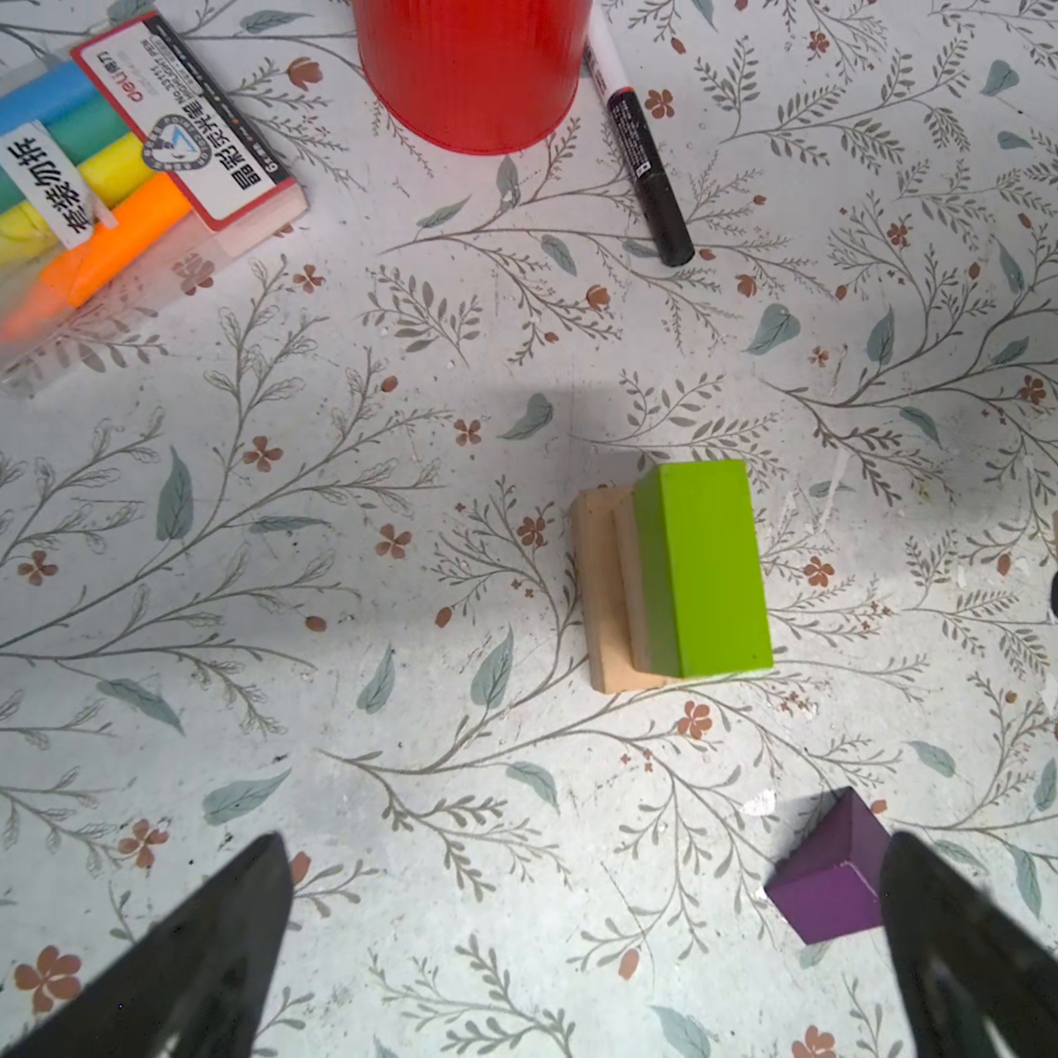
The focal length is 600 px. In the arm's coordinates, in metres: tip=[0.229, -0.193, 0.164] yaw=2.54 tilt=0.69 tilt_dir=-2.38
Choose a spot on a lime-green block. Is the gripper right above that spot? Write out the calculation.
Lime-green block: at (709, 622)
Going straight down, the gripper lands at: (512, 746)
Gap right in the picture ≈ 0.050 m
Gap up in the picture ≈ 0.042 m
Picture right, in the arm's axes = (cos(yaw), sin(yaw)) = (cos(2.54), sin(2.54)) = (-0.824, 0.566)
Picture up, in the arm's axes = (-sin(yaw), cos(yaw)) = (-0.566, -0.824)
Move = gap right × picture right + gap up × picture up = 0.050 × (-0.824, 0.566) + 0.042 × (-0.566, -0.824) = (-0.065, -0.006) m
Target = tip + move = (0.229, -0.193) + (-0.065, -0.006) = (0.164, -0.199) m
Distance to move = √((-0.065)² + (-0.006)²) = 0.065 m
Lined up (within 0.02 m)? 0.065 ≥ 0.02, so no
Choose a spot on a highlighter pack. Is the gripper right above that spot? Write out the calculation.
Highlighter pack: at (45, 211)
Going straight down, the gripper lands at: (512, 746)
Gap right in the picture ≈ -0.183 m
Gap up in the picture ≈ 0.189 m
Picture right, in the arm's axes = (cos(yaw), sin(yaw)) = (cos(2.54), sin(2.54)) = (-0.824, 0.566)
Picture up, in the arm's axes = (-sin(yaw), cos(yaw)) = (-0.566, -0.824)
Move = gap right × picture right + gap up × picture up = -0.183 × (-0.824, 0.566) + 0.189 × (-0.566, -0.824) = (0.044, -0.259) m
Target = tip + move = (0.229, -0.193) + (0.044, -0.259) = (0.273, -0.452) m
Distance to move = √(0.044² + (-0.259)²) = 0.263 m
Lined up (within 0.02 m)? 0.263 ≥ 0.02, so no
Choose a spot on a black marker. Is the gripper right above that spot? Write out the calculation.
Black marker: at (662, 211)
Going straight down, the gripper lands at: (512, 746)
Gap right in the picture ≈ 0.065 m
Gap up in the picture ≈ 0.229 m
Picture right, in the arm's axes = (cos(yaw), sin(yaw)) = (cos(2.54), sin(2.54)) = (-0.824, 0.566)
Picture up, in the arm's axes = (-sin(yaw), cos(yaw)) = (-0.566, -0.824)
Move = gap right × picture right + gap up × picture up = 0.065 × (-0.824, 0.566) + 0.229 × (-0.566, -0.824) = (-0.183, -0.152) m
Target = tip + move = (0.229, -0.193) + (-0.183, -0.152) = (0.046, -0.345) m
Distance to move = √((-0.183)² + (-0.152)²) = 0.238 m
Lined up (within 0.02 m)? 0.238 ≥ 0.02, so no
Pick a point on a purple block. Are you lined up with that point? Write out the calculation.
Purple block: at (821, 890)
Going straight down, the gripper lands at: (512, 746)
Gap right in the picture ≈ 0.124 m
Gap up in the picture ≈ -0.053 m
Picture right, in the arm's axes = (cos(yaw), sin(yaw)) = (cos(2.54), sin(2.54)) = (-0.824, 0.566)
Picture up, in the arm's axes = (-sin(yaw), cos(yaw)) = (-0.566, -0.824)
Move = gap right × picture right + gap up × picture up = 0.124 × (-0.824, 0.566) + (-0.053) × (-0.566, -0.824) = (-0.072, 0.114) m
Target = tip + move = (0.229, -0.193) + (-0.072, 0.114) = (0.157, -0.079) m
Distance to move = √((-0.072)² + 0.114²) = 0.135 m
Lined up (within 0.02 m)? 0.135 ≥ 0.02, so no
